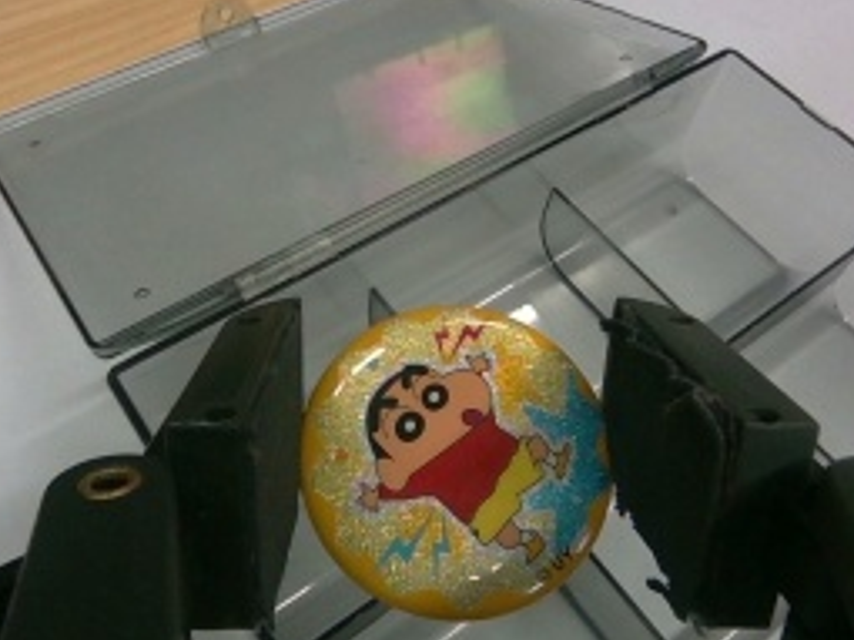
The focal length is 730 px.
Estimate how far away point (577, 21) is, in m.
0.270
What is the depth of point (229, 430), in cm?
7.1
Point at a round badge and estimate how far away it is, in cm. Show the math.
Location: (453, 477)
Endpoints: (455, 309), (455, 618)
Apparent span = 618 - 309 = 309 px
Actual span ~ 3.8 cm
Distance from the camera = focal length * actual span / apparent span = 730 * 3.8 / 309 = 9.0 cm
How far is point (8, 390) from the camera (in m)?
0.184
